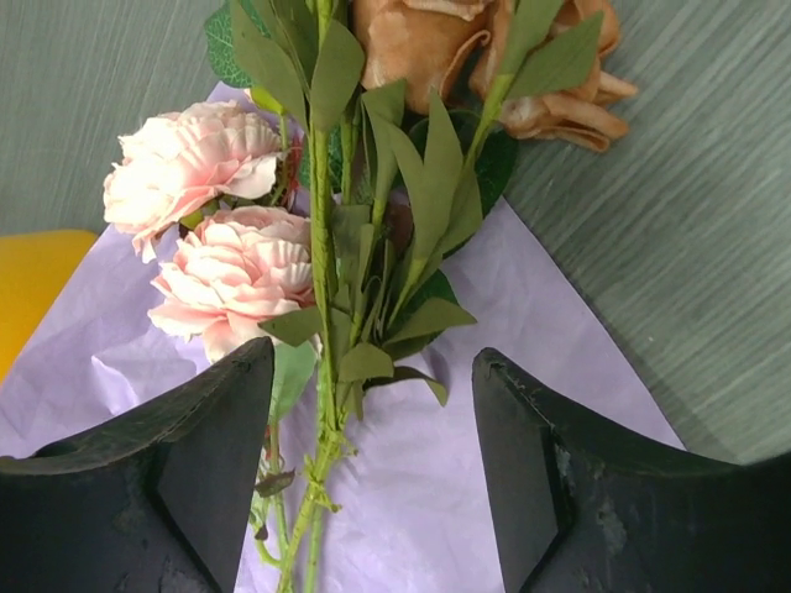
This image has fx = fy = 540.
- If the flower at (202, 153) stays put and the bouquet is nudged sideways toward it, is the bouquet nudged right or left?
A) right
B) left
- B) left
- After the flower at (202, 153) and the bouquet trade places, the bouquet ends up on which side of where it started in the image, right or left?
A) right
B) left
- B) left
